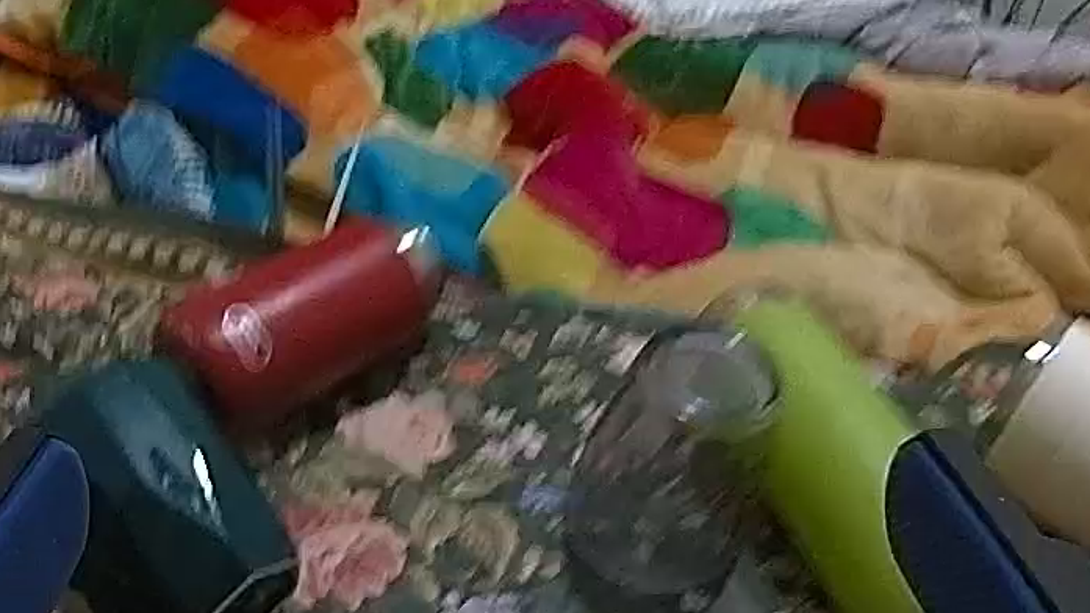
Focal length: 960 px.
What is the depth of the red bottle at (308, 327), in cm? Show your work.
Actual size ≈ 6.2 cm
Edge pixels: (274, 253), (337, 389)
Apparent size = √((337 - 274)² + (389 - 253)²) = 150 px
Depth = focal length · actual size / apparent size = 960 · 6.2 / 150 = 39.7 cm
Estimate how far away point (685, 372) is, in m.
0.330
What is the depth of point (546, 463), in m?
0.388
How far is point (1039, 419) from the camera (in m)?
0.346
